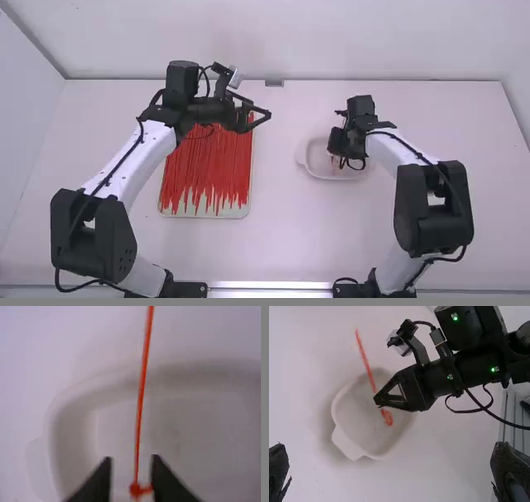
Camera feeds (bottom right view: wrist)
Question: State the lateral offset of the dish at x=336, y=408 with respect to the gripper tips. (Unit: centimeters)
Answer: left 9.4

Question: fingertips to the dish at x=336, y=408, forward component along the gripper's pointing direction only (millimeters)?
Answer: 245

